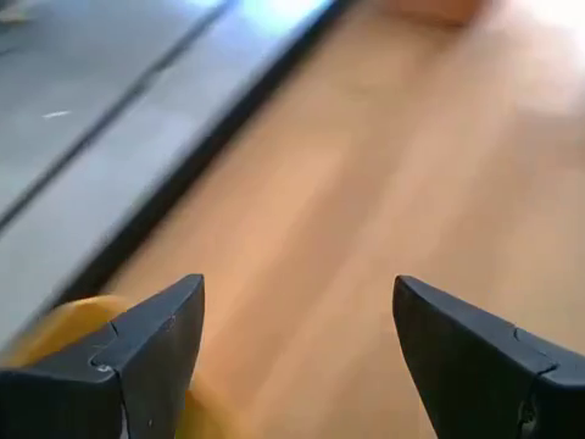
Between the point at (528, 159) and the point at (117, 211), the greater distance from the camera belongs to the point at (117, 211).
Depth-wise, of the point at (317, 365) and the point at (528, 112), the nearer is the point at (317, 365).
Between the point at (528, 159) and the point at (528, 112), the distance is 5 centimeters.
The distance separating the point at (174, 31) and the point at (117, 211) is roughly 108 centimeters.
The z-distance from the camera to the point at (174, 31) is 196 centimeters.
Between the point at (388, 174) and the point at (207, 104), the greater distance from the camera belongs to the point at (207, 104).
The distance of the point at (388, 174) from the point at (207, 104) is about 146 centimeters.
